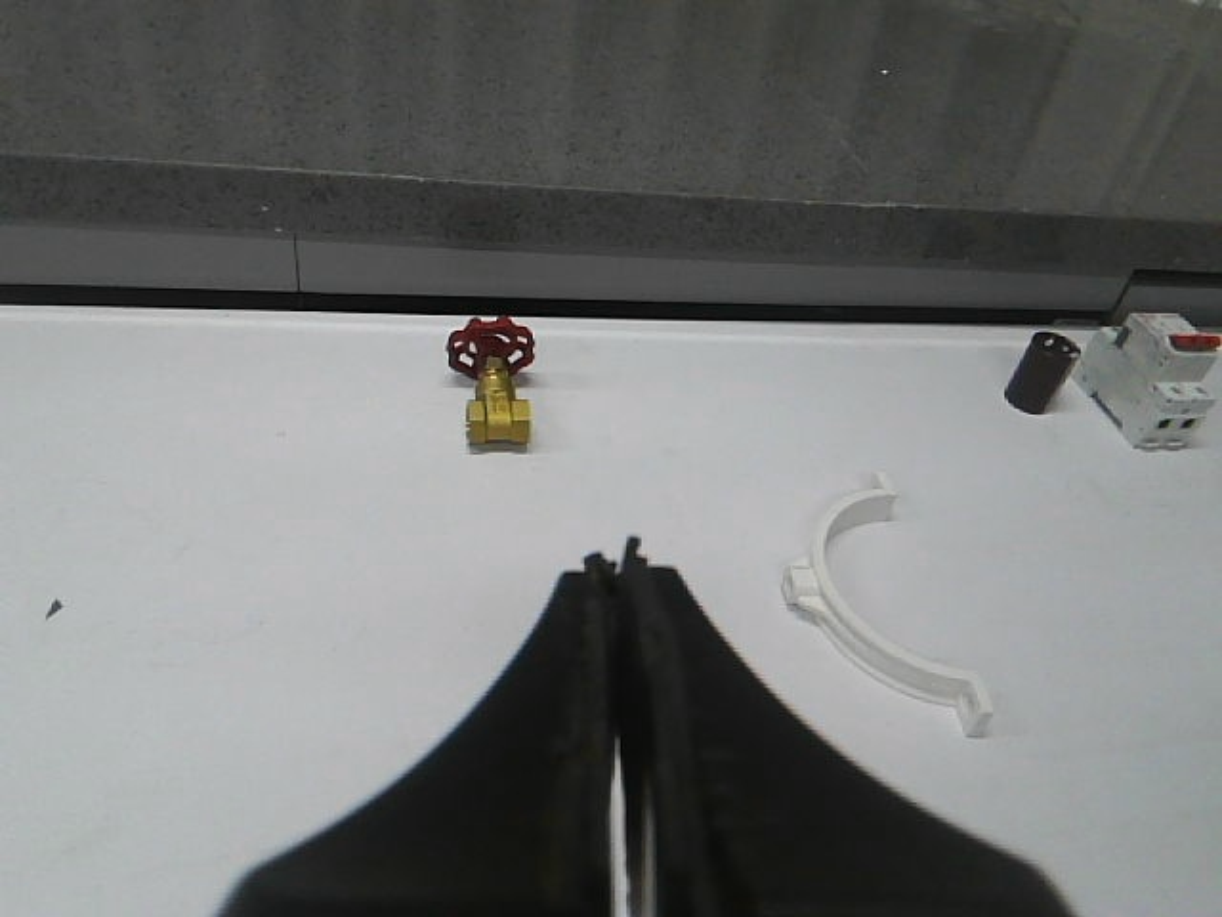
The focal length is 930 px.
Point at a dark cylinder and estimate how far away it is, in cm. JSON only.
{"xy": [1045, 363], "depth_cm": 58.9}
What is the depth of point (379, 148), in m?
0.573
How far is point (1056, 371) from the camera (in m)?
0.589
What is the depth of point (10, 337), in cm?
53.9
